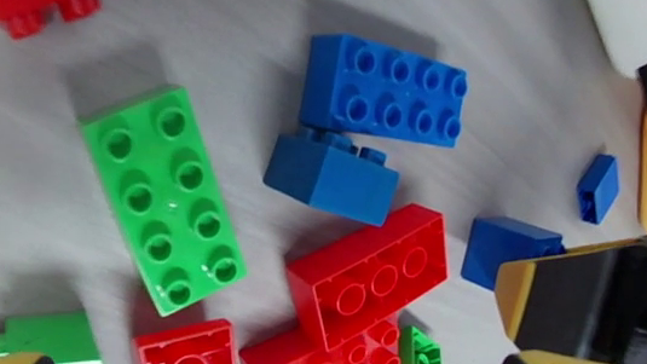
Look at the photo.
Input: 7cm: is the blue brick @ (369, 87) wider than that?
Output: no
